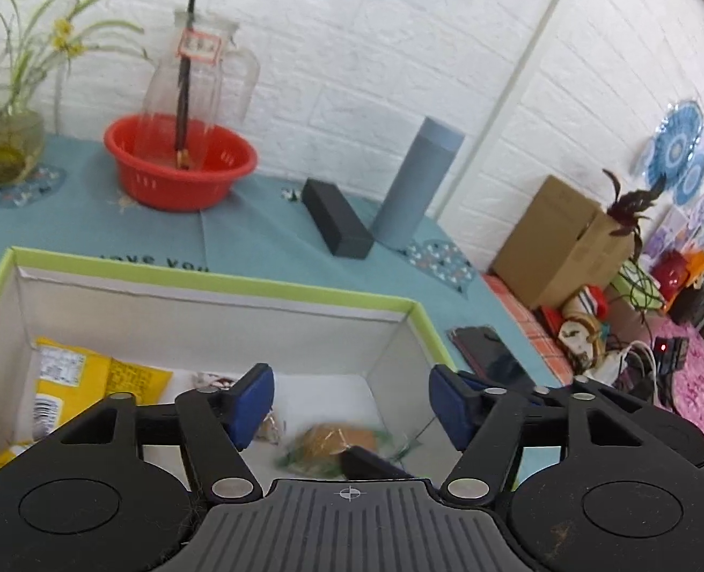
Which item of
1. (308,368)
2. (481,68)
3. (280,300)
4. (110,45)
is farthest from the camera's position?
(481,68)

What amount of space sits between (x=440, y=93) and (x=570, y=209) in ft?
1.185

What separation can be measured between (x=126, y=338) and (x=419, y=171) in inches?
15.89

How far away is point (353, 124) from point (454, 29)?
22.2 centimetres

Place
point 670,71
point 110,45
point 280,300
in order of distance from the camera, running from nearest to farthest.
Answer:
point 280,300
point 110,45
point 670,71

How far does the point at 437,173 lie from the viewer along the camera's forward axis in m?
0.504

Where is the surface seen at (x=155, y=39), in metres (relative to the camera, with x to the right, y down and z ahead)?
(-0.253, -0.314, 0.397)

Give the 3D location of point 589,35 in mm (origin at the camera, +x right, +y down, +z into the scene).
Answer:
(453, -474, 550)

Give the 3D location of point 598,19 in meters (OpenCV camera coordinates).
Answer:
(0.471, -0.506, 0.528)

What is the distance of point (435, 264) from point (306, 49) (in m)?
0.362

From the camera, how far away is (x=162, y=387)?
227mm

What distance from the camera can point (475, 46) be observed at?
0.533 metres

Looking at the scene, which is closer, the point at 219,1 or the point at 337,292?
the point at 337,292

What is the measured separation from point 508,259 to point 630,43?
1.900 ft

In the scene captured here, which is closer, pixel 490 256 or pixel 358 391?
pixel 358 391

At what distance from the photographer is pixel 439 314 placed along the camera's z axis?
47.8 cm

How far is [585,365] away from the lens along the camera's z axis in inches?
27.03

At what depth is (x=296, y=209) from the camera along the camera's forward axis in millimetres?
541

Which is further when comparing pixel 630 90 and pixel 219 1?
pixel 630 90

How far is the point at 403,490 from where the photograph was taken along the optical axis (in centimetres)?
6.1

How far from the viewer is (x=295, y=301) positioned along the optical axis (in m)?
0.261

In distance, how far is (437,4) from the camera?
47.1 centimetres

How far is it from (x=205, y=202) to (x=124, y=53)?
24.8cm
